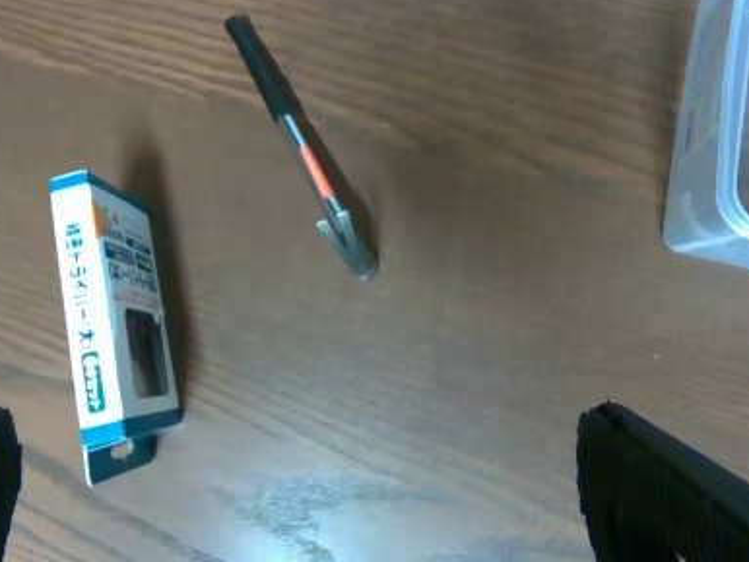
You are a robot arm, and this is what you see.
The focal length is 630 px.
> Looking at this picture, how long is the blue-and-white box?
Roughly 16 centimeters
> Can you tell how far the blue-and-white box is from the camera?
Roughly 31 centimeters
